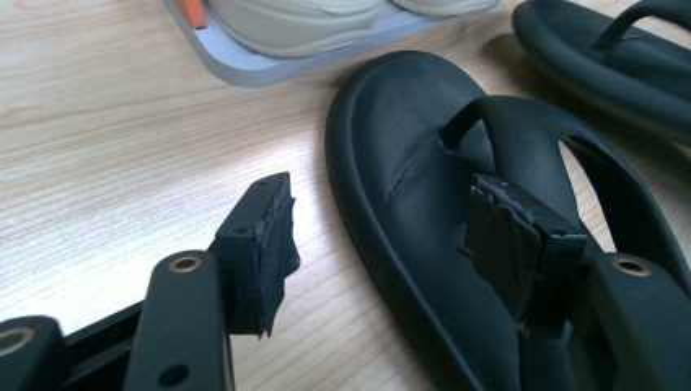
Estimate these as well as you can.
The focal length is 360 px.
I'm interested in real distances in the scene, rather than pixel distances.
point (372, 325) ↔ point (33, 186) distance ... 14.0cm
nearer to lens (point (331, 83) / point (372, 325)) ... point (372, 325)
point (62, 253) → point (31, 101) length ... 6.6cm
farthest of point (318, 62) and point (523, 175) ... point (318, 62)
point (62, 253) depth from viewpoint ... 12.5cm
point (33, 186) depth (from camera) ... 13.0cm
